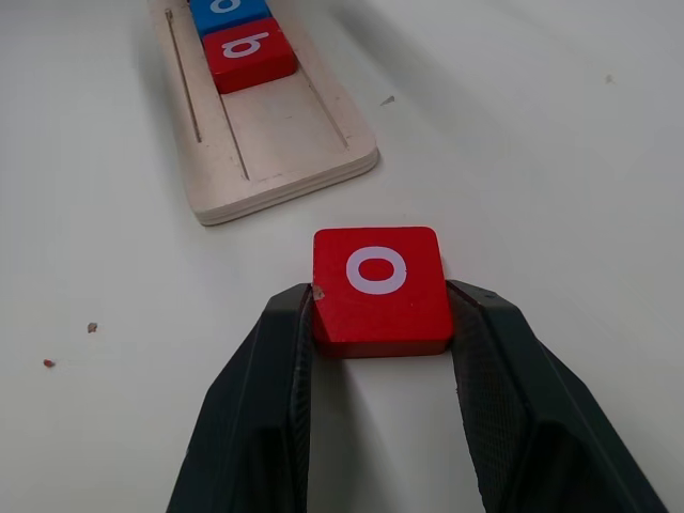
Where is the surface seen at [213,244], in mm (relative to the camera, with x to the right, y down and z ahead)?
(-41, -4, 141)

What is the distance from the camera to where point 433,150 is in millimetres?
153

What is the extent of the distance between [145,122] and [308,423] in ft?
0.507

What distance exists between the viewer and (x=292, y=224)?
14.1cm

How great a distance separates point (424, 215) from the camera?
136mm

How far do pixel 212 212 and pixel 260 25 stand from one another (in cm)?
9.2

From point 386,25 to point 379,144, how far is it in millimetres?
78

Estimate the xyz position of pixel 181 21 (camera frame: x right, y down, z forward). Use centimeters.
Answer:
(-7.2, -10.9, 19.3)

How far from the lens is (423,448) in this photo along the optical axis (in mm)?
96

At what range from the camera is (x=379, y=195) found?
144 millimetres

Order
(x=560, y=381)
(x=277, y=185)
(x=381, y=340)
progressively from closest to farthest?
1. (x=560, y=381)
2. (x=381, y=340)
3. (x=277, y=185)

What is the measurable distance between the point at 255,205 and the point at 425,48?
110 mm

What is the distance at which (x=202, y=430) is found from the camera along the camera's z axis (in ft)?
0.200

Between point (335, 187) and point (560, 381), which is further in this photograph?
point (335, 187)

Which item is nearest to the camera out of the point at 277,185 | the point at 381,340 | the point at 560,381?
the point at 560,381

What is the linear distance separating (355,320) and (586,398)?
0.047 metres

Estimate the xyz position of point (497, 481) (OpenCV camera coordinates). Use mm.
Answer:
(27, 37, 69)

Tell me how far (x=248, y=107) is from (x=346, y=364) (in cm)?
10.7

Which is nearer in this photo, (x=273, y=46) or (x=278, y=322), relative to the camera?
(x=278, y=322)

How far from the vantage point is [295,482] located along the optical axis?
6.6cm

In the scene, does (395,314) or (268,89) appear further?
(268,89)

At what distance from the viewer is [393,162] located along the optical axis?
0.152m

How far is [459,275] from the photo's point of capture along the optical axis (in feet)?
0.402
